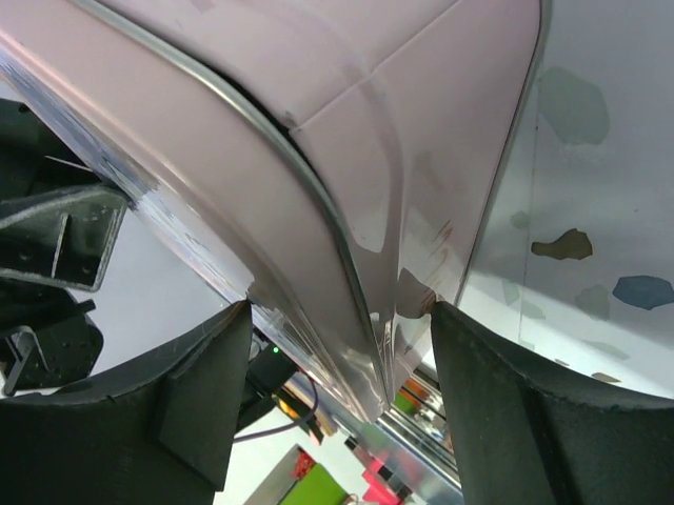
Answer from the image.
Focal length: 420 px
1. Is distance camera to pixel column 108, row 62 smaller than 5.4 inches? Return a boolean.
True
2. Is distance camera to pixel column 46, row 244 smaller than 4 inches? Return a boolean.
False
3. Is distance camera to pixel column 475, row 164 smaller than 8 inches? Return a boolean.
True
4. Is distance camera to pixel column 498, row 395 smaller than 2 inches? Return a boolean.
False
